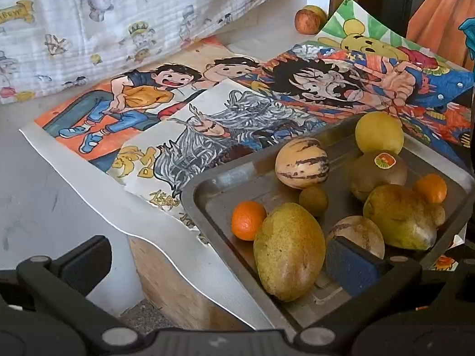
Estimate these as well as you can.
<question>The striped melon stays where it is. Does the metal tray at (x=212, y=195) need to be moved left or right to reach it?</question>
<answer>Right.</answer>
<question>Is the striped melon too wide for the robot's fingers, which open to 8 cm?</question>
<answer>No.</answer>
